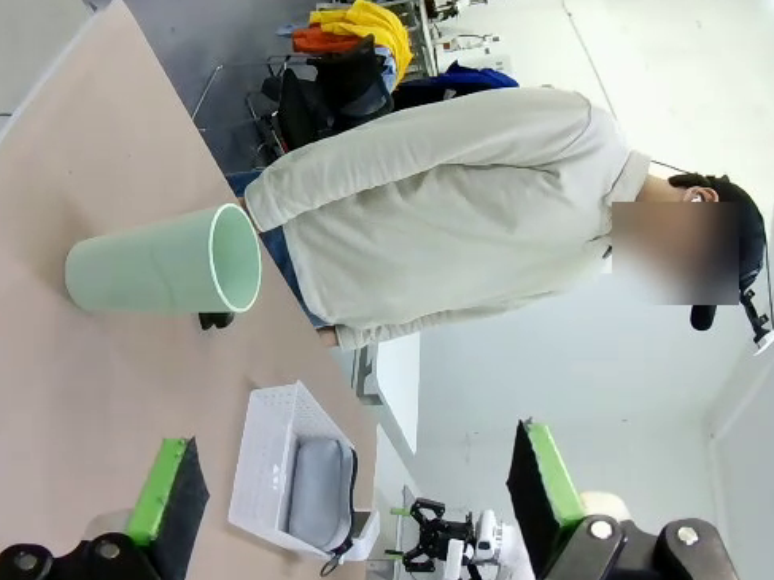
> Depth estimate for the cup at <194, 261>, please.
41.9 cm
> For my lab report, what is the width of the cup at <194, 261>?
7.6 cm
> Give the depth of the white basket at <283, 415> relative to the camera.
76.6 cm
